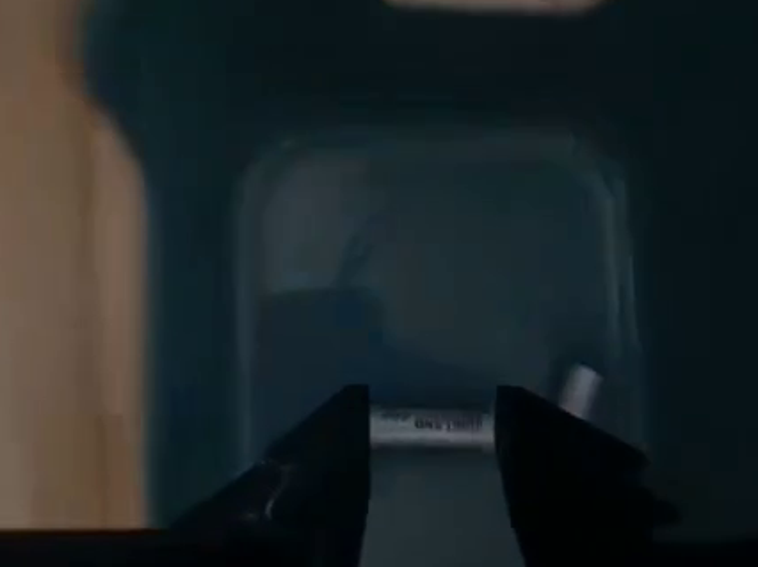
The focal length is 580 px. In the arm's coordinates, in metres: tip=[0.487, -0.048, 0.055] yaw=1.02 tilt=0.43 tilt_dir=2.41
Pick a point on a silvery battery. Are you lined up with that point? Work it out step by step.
Silvery battery: pixel (426, 425)
Spot straight below the gripper: (395, 386)
Error right in the picture ≈ 0.009 m
Error up in the picture ≈ -0.010 m
Picture right, in the arm's axes = (cos(yaw), sin(yaw)) = (cos(1.02), sin(1.02)) = (0.523, 0.852)
Picture up, in the arm's axes = (-sin(yaw), cos(yaw)) = (-0.852, 0.523)
Move = error right * picture right + error up * picture up = 0.009 * (0.523, 0.852) + (-0.010) * (-0.852, 0.523) = (0.013, 0.002) m
Goal = tip + move = (0.487, -0.048) + (0.013, 0.002) = (0.500, -0.046) m
Length of the move = sqrt(0.013^2 + 0.002^2) = 0.013 m
Lined up (within 0.02 m)? 0.013 < 0.02, so yes
